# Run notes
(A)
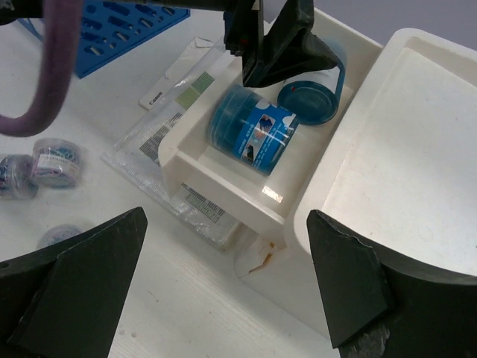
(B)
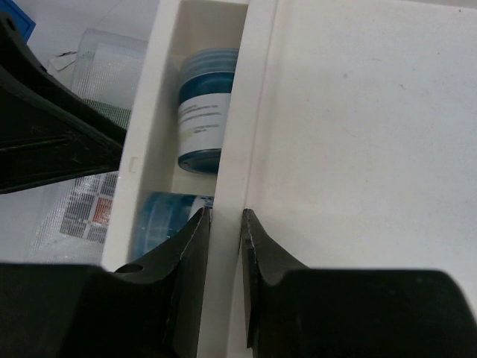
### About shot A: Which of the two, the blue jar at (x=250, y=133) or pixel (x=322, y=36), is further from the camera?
Pixel (x=322, y=36) is deeper.

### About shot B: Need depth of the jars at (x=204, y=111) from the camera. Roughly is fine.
17 cm or so.

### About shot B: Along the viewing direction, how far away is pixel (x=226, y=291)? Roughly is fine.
14 cm.

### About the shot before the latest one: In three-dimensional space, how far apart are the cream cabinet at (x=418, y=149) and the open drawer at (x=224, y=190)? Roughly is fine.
That's roughly 17 cm.

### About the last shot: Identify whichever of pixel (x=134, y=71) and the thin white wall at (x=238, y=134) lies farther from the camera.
Pixel (x=134, y=71), I'd say.

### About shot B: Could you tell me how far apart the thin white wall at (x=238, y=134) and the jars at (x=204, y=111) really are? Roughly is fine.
That's roughly 3 cm.

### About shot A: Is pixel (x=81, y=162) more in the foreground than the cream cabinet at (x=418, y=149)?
no

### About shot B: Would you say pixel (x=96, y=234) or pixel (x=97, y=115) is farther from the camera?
Pixel (x=96, y=234) is further away.

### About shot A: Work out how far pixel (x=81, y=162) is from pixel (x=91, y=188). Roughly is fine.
The distance is about 5 cm.

